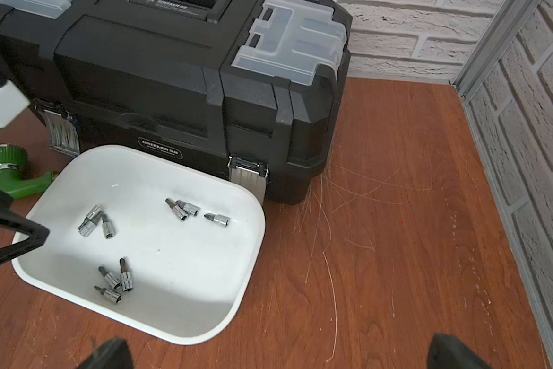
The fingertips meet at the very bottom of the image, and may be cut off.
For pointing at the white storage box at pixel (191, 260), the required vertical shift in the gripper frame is down.
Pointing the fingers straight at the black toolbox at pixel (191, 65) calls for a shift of 90 mm to the left and 39 mm up.
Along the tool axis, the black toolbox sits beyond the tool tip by 257 mm.
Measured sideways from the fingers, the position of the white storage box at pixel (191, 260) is 111 mm to the left.
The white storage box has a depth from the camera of 384 mm.
